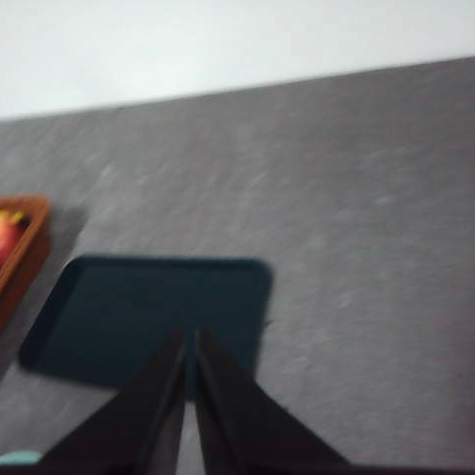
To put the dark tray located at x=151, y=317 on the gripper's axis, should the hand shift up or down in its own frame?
down
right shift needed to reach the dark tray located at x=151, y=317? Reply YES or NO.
NO
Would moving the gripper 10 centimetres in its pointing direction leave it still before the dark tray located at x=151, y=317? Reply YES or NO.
YES
